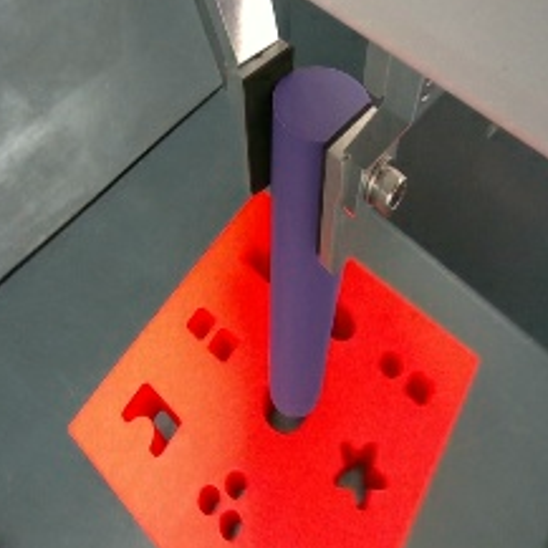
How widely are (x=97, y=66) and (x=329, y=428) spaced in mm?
393

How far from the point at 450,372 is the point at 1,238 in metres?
0.439

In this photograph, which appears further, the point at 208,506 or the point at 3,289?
the point at 3,289

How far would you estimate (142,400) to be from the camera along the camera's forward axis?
0.319 m

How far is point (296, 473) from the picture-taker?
0.920 feet

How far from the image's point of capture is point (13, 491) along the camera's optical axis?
327 millimetres

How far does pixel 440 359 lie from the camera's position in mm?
314

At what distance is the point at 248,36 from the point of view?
0.438 ft

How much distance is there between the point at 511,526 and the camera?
30.6cm

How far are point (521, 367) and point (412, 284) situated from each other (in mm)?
114

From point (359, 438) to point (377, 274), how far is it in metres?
0.155

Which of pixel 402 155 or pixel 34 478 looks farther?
pixel 402 155

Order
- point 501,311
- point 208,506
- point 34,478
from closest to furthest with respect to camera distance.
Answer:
point 208,506 < point 34,478 < point 501,311

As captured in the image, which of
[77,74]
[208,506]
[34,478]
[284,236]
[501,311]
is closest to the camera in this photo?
[284,236]

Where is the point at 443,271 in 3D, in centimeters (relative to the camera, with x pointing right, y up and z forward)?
(17.7, 0.2, 40.7)

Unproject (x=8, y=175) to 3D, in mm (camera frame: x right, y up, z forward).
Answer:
(-273, 76, 410)

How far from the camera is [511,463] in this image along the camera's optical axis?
326 millimetres

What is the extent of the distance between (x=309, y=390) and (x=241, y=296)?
0.403 ft

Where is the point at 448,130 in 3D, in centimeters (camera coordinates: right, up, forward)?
(15.9, 9.9, 35.6)

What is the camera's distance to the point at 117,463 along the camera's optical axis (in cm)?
28.6

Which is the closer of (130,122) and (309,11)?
(309,11)

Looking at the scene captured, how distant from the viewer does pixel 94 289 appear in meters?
0.407

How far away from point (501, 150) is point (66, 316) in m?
0.421
